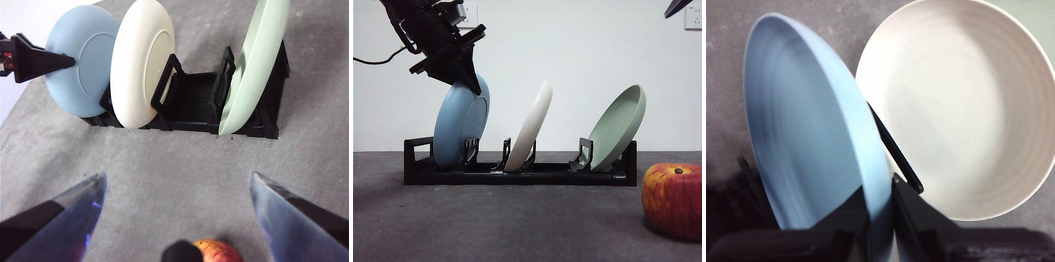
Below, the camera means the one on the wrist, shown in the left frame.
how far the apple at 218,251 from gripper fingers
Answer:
Approx. 15.3 cm
